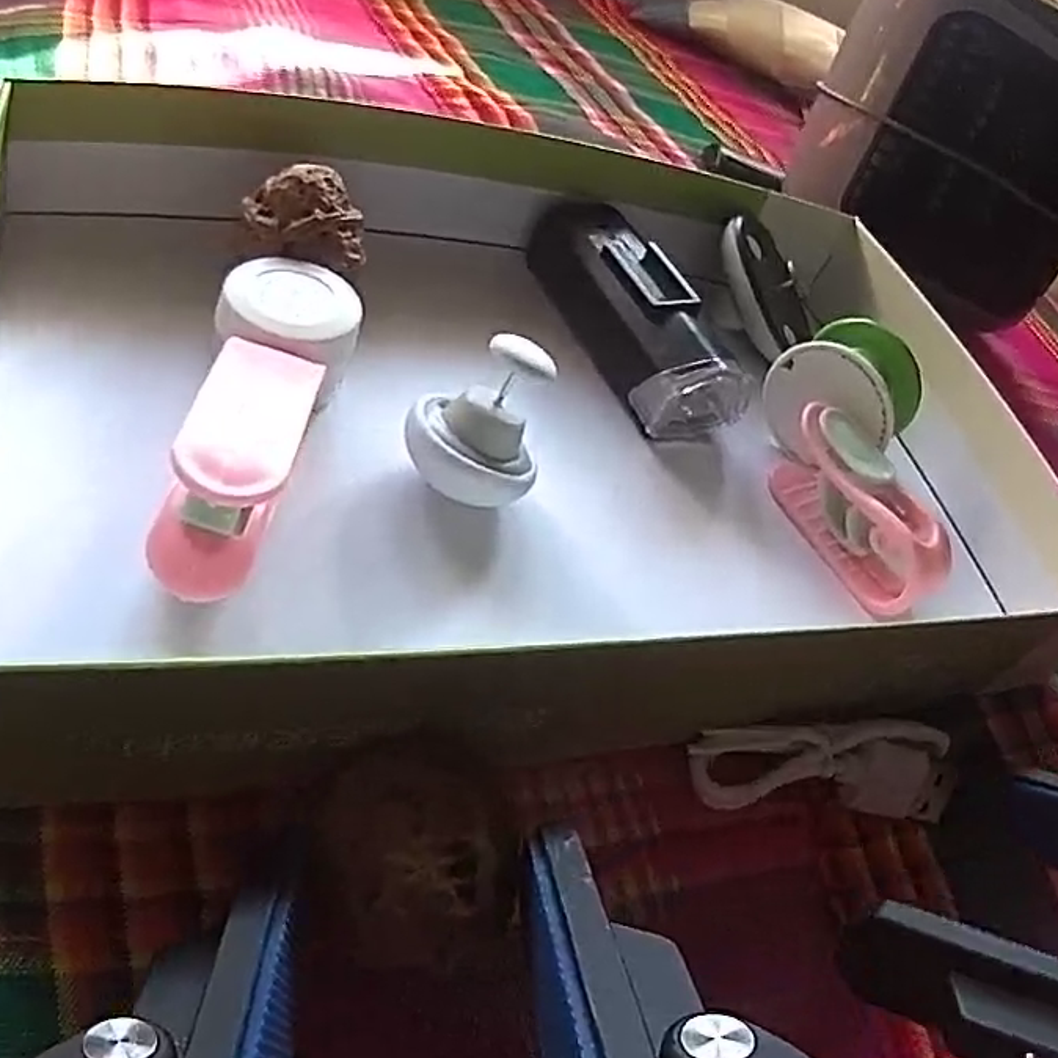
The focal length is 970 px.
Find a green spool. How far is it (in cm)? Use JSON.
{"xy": [851, 385], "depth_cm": 20.3}
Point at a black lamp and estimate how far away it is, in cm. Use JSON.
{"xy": [631, 314], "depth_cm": 20.8}
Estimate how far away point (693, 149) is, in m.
0.346
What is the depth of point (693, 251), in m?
0.251
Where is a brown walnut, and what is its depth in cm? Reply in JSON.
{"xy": [412, 871], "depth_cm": 11.3}
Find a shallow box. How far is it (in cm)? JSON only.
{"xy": [255, 738], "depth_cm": 11.9}
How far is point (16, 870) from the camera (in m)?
0.119
